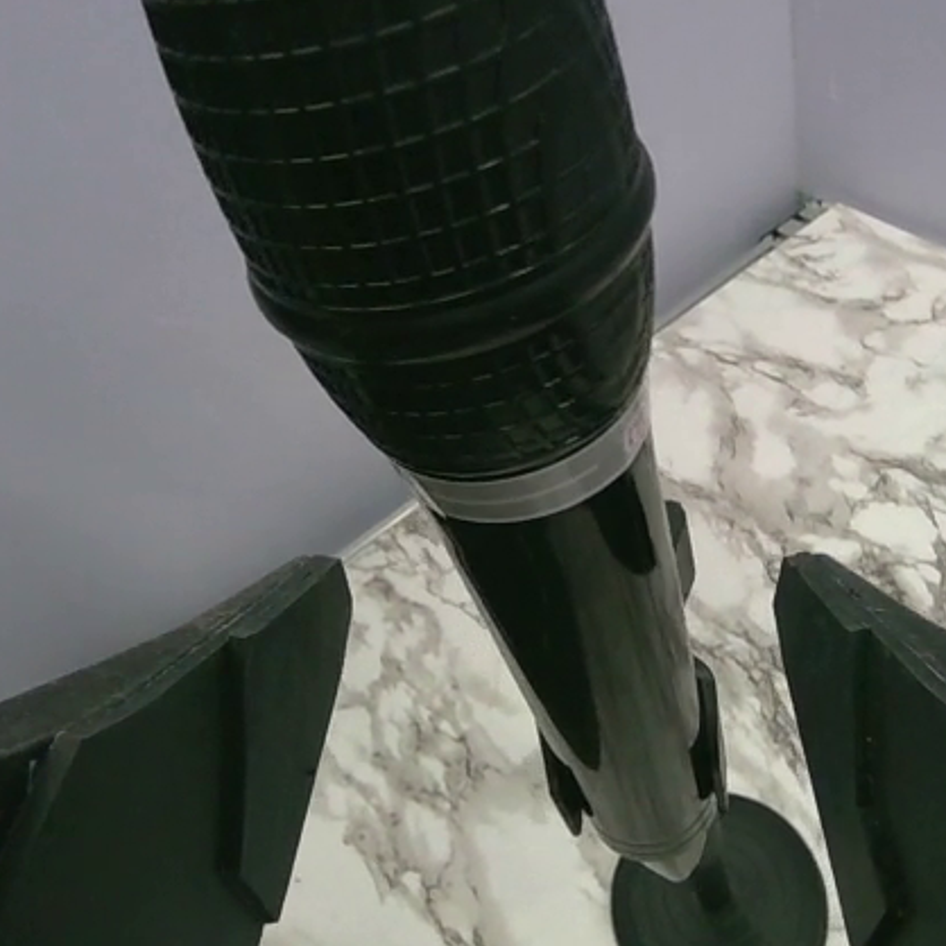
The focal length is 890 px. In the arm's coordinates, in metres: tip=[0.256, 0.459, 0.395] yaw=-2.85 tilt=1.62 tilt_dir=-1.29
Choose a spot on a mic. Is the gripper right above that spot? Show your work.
Mic: at (397, 84)
Going straight down, the gripper lands: below the picture
Error right in the picture ≈ 0.007 m
Error up in the picture ≈ -0.016 m (measured parallel to the ground, though from here the point appears above the landing spot)
Picture right, in the arm's axes = (cos(yaw), sin(yaw)) = (cos(-2.85), sin(-2.85)) = (-0.958, -0.287)
Picture up, in the arm's axes = (-sin(yaw), cos(yaw)) = (0.287, -0.958)
Move = error right × picture right + error up × picture up = 0.007 × (-0.958, -0.287) + (-0.016) × (0.287, -0.958) = (-0.011, 0.013) m
New position = tip + move = (0.256, 0.459) + (-0.011, 0.013) = (0.245, 0.472) m
Length of the move = √((-0.011)² + 0.013²) = 0.017 m
Lined up (within 0.02 m)? 0.017 < 0.02, so yes
